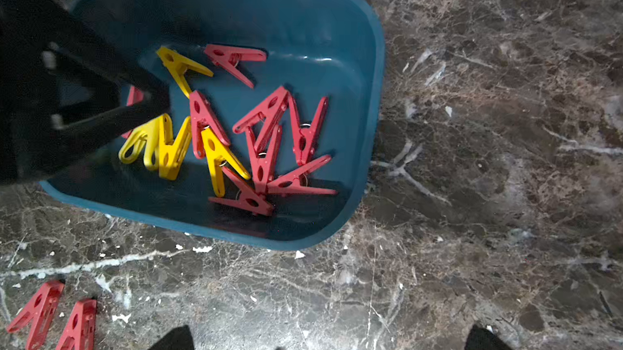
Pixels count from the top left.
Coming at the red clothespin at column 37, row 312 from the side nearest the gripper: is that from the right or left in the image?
right
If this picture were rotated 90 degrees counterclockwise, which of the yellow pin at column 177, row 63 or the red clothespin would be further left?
the yellow pin
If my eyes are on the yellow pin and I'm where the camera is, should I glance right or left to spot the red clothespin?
left
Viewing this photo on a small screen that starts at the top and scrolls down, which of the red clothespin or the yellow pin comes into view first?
the yellow pin
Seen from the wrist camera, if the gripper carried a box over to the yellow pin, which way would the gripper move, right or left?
left
